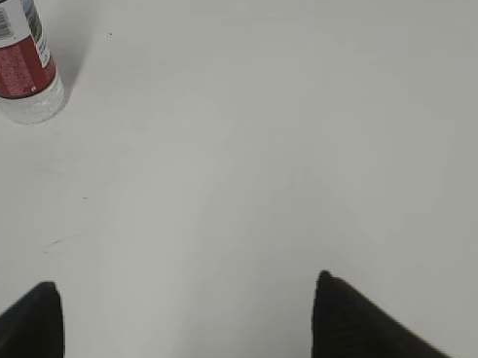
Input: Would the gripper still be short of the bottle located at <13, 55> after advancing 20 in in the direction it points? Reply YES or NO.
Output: NO
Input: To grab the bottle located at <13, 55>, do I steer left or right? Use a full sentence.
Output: The bottle located at <13, 55> is positioned to the gripper's left.
